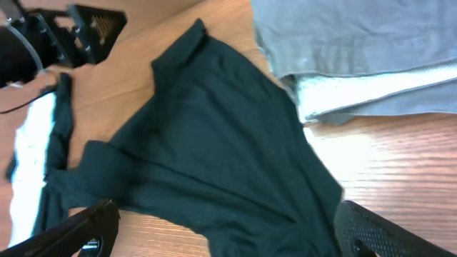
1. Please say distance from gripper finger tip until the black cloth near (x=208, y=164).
Measured at the fingertips, my distance to the black cloth near (x=208, y=164) is 0.333m.
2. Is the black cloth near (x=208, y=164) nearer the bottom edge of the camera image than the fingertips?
No.
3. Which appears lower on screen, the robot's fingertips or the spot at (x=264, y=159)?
The robot's fingertips are lower in the photo.
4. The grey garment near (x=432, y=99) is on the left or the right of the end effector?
Relative to my fingers, the grey garment near (x=432, y=99) is on my right.
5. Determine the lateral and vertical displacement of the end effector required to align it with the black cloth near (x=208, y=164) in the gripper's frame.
To center the black cloth near (x=208, y=164) on the tool axis, the gripper moves 0.034m left and 0.167m down.
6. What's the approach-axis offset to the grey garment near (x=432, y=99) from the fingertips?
Along where the gripper points, the separation between its tips and the grey garment near (x=432, y=99) is 0.156m.
